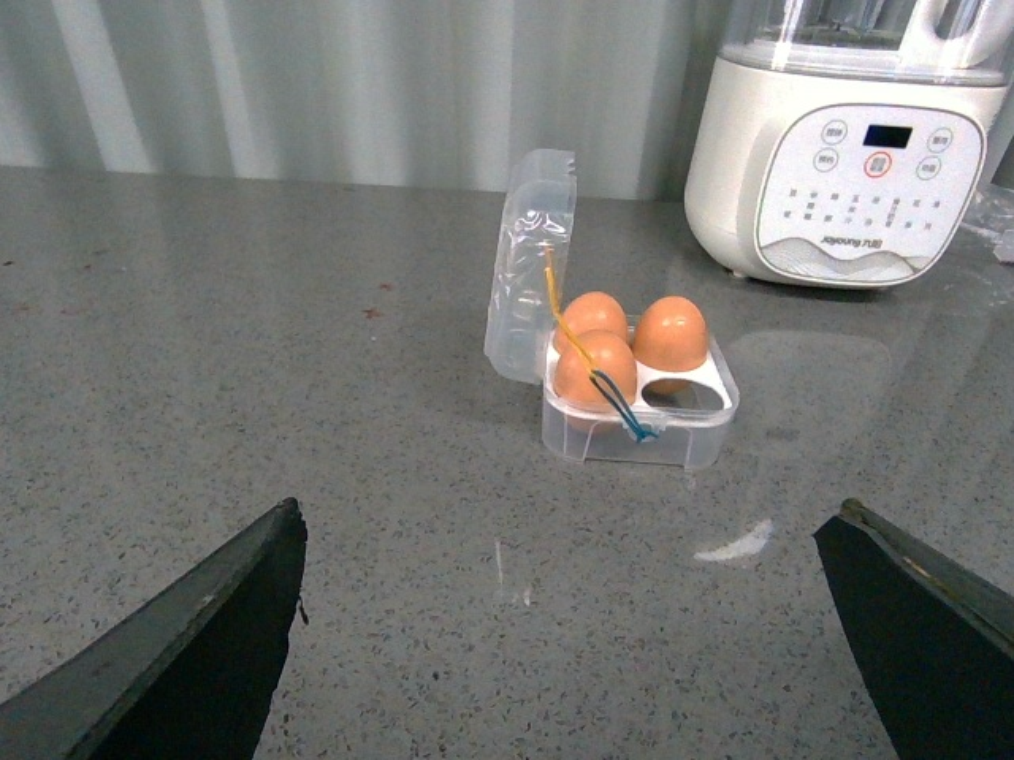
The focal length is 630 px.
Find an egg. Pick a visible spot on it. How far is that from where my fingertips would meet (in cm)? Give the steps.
Where the fingertips would meet: pixel (561, 523), depth: about 10.2 cm
Egg: pixel (670, 336), depth: about 34.1 cm
Ahead = object depth - fingertip depth = 34.1 - 10.2 = 23.9 cm
Right of the fingertips: about 8.0 cm
Down from the fingertips: about -5.0 cm
Distance = sqrt(ahead^2 + right^2 + down^2) = sqrt(23.9^2 + 8.0^2 + (-5.0)^2) = 25.7 cm
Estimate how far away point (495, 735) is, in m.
0.21
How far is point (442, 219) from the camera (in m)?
0.66
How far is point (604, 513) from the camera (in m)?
0.30
